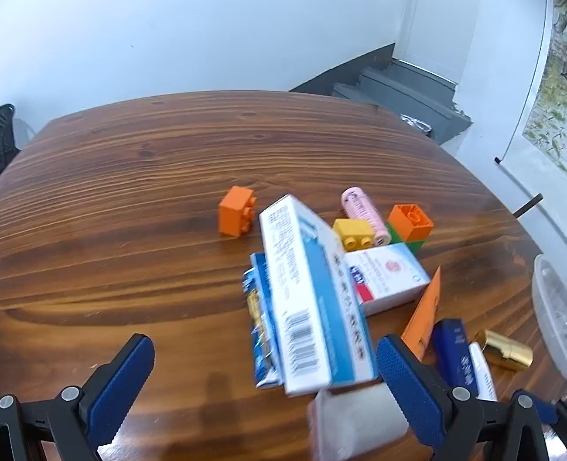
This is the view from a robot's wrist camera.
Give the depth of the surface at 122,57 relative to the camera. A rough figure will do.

~1221 millimetres

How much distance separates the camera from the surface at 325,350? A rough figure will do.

~109 millimetres

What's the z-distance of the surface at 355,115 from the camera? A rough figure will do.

~609 millimetres

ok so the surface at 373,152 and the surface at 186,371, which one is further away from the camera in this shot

the surface at 373,152

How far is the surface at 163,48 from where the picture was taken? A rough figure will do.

~1294 millimetres

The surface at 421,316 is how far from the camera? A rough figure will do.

~170 millimetres

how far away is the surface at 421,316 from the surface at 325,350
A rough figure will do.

~103 millimetres

